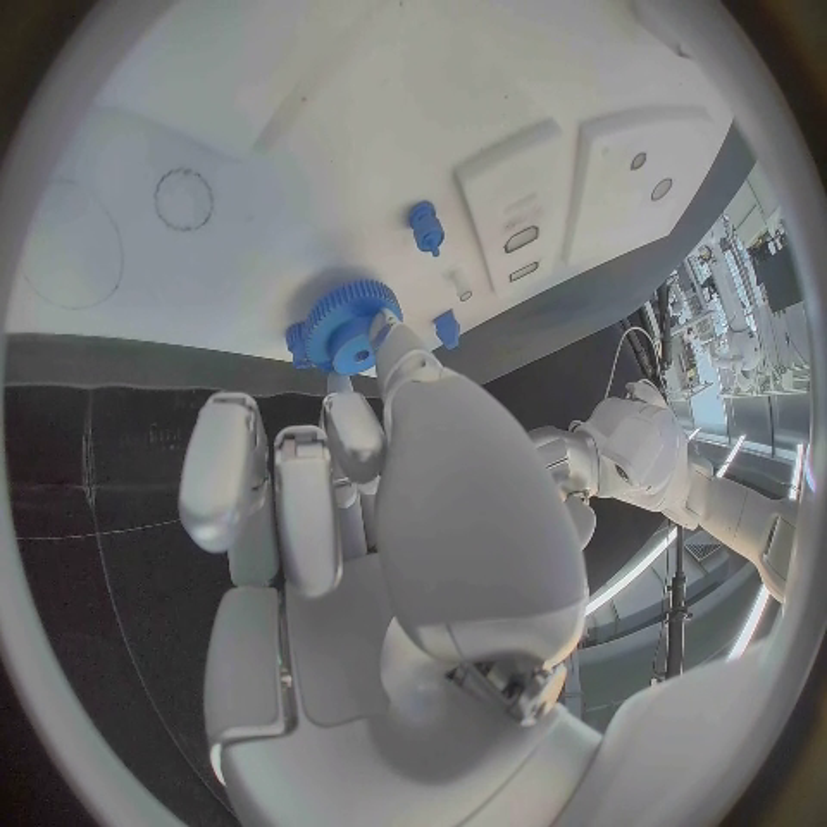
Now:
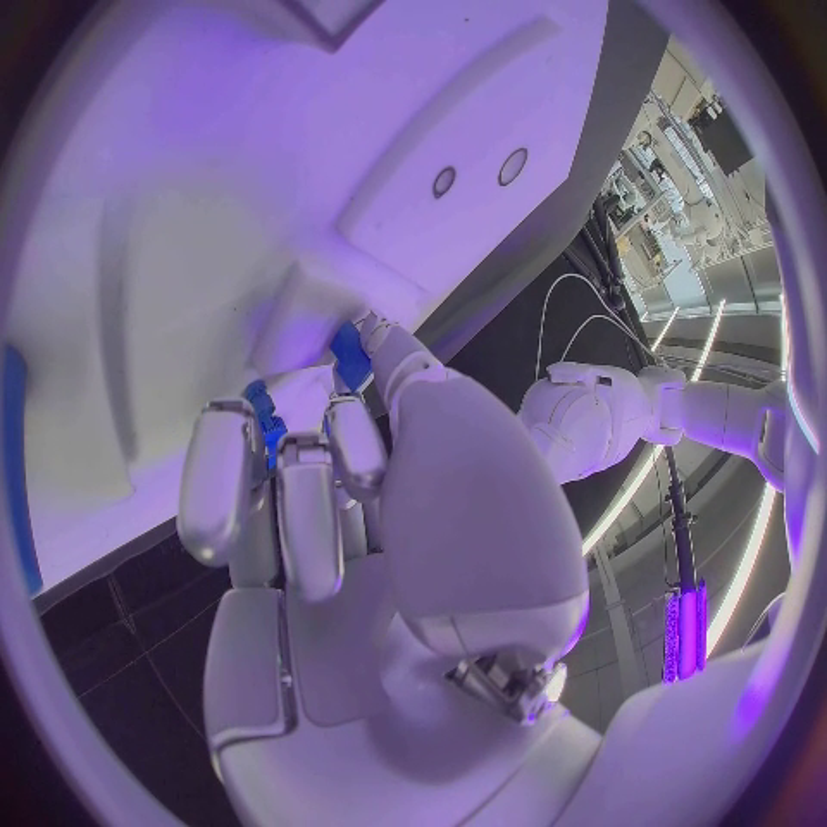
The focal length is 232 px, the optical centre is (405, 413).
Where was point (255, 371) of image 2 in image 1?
[446, 188]
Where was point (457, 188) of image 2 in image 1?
[636, 175]
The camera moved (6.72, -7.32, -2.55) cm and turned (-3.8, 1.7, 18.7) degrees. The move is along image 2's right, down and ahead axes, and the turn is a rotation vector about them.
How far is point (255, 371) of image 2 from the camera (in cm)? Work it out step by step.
Same point in image 1: (446, 188)
Lens distortion: too large to triangulate
Depth by eye: about 10.8 cm
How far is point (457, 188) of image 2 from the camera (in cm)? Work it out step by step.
Same point in image 1: (636, 175)
Lens distortion: too large to triangulate
Depth by eye: about 8.6 cm
